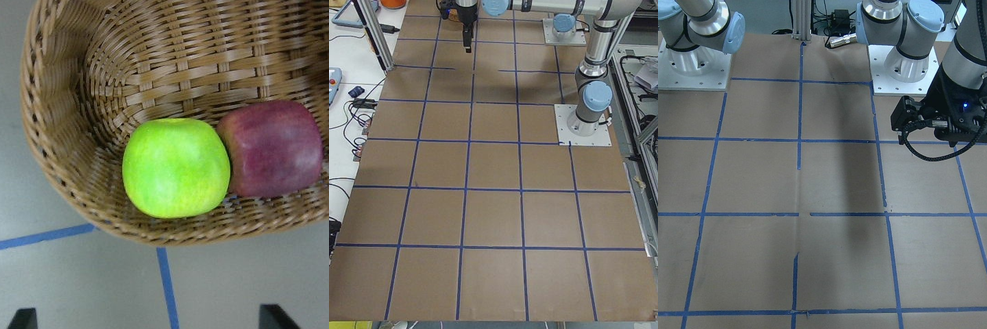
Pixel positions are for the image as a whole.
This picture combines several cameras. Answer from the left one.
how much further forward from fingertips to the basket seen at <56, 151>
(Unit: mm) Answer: Around 117 mm forward.
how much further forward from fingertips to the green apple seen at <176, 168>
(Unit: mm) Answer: Around 98 mm forward.
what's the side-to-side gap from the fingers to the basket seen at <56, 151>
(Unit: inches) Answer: Best guess: 2.3 in left.
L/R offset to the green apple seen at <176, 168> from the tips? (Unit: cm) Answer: 2.7 cm right, roughly.
